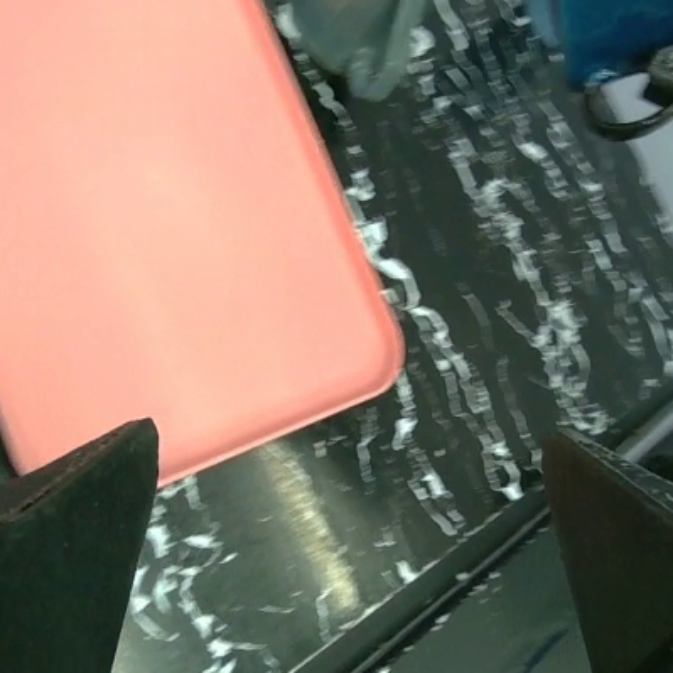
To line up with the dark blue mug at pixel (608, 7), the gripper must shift right.
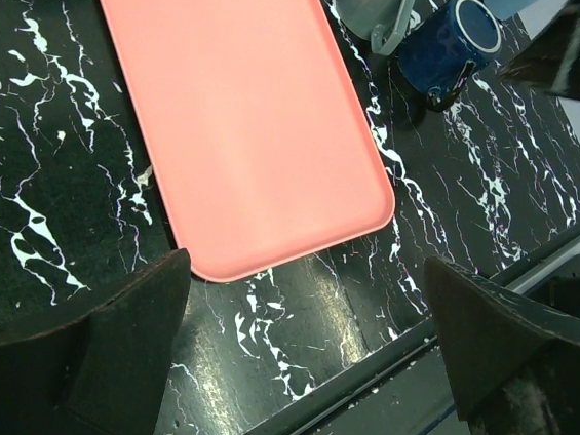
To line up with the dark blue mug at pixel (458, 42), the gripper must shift right.
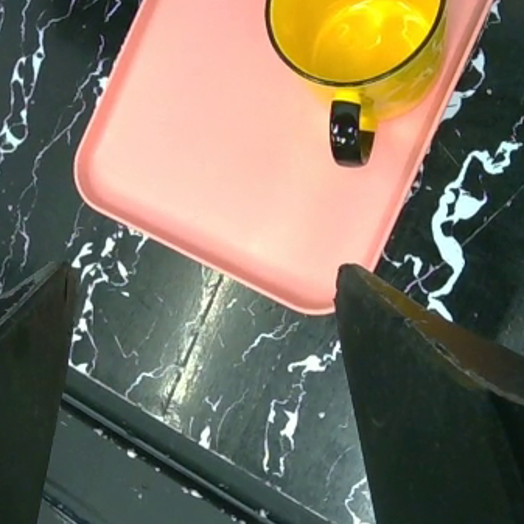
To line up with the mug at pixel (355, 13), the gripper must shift right.
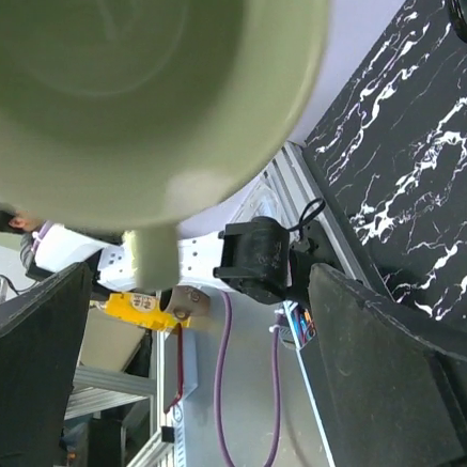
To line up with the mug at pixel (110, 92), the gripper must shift left.
